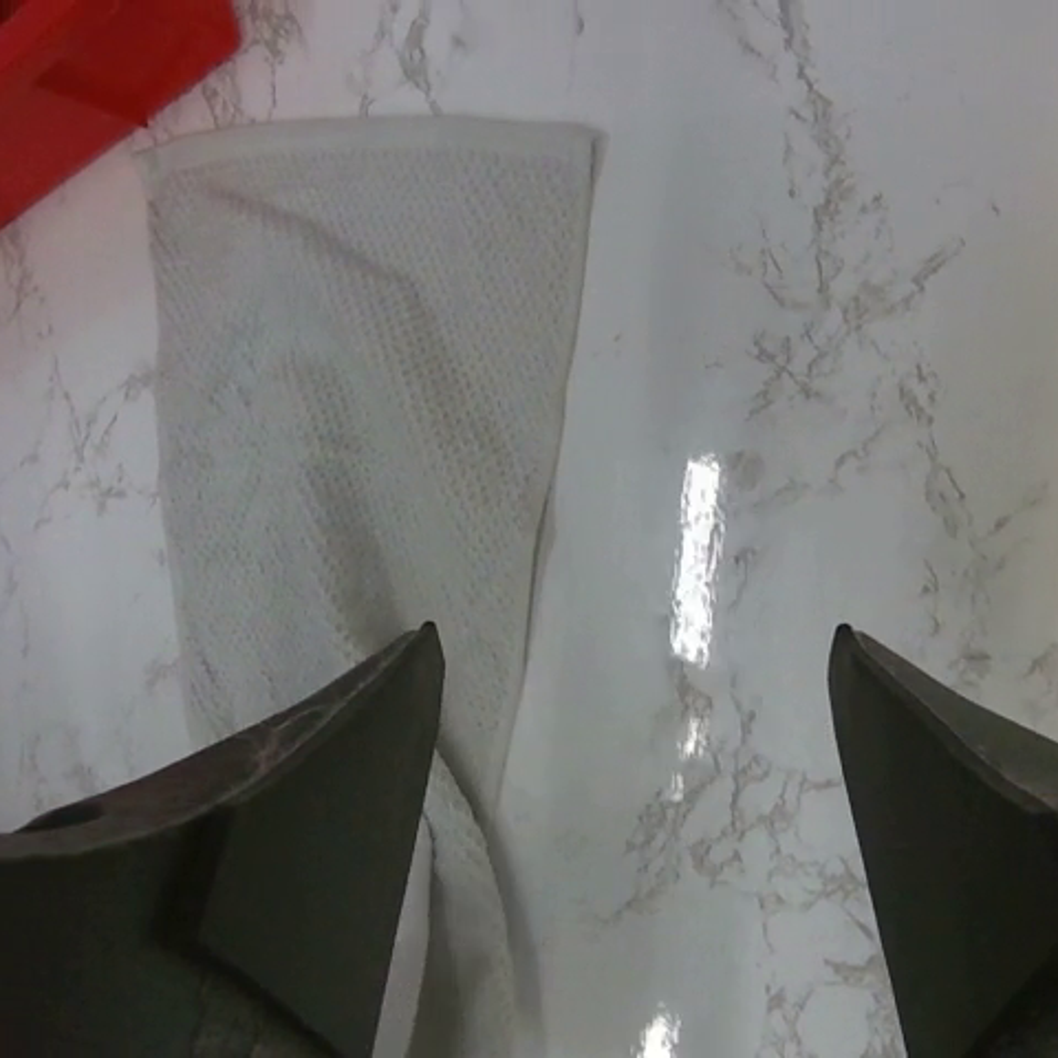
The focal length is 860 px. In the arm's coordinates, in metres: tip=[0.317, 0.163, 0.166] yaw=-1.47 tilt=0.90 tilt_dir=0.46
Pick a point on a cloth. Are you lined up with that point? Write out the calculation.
Cloth: pixel (371, 276)
Going straight down, the gripper lands at: (820, 573)
Error right in the image ≈ -0.185 m
Error up in the image ≈ 0.117 m
Image right, in the arm's axes = (cos(yaw), sin(yaw)) = (cos(-1.47), sin(-1.47)) = (0.101, -0.995)
Image up, in the arm's axes = (-sin(yaw), cos(yaw)) = (0.995, 0.101)
Move = error right · image right + error up · image up = -0.185 · (0.101, -0.995) + 0.117 · (0.995, 0.101) = (0.098, 0.196) m
Goal = tip + move = (0.317, 0.163) + (0.098, 0.196) = (0.415, 0.359) m
Distance to move = √(0.098² + 0.196²) = 0.219 m
Lined up (within 0.02 m)? 0.219 ≥ 0.02, so no
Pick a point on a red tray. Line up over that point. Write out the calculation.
Red tray: pixel (67, 76)
Going straight down, the gripper lands at: (820, 573)
Error right in the image ≈ -0.291 m
Error up in the image ≈ 0.196 m
Image right, in the arm's axes = (cos(yaw), sin(yaw)) = (cos(-1.47), sin(-1.47)) = (0.101, -0.995)
Image up, in the arm's axes = (-sin(yaw), cos(yaw)) = (0.995, 0.101)
Move = error right · image right + error up · image up = -0.291 · (0.101, -0.995) + 0.196 · (0.995, 0.101) = (0.166, 0.309) m
Goal = tip + move = (0.317, 0.163) + (0.166, 0.309) = (0.483, 0.472) m
Distance to move = √(0.166² + 0.309²) = 0.351 m
Lined up already (within 0.02 m)? 0.351 ≥ 0.02, so no
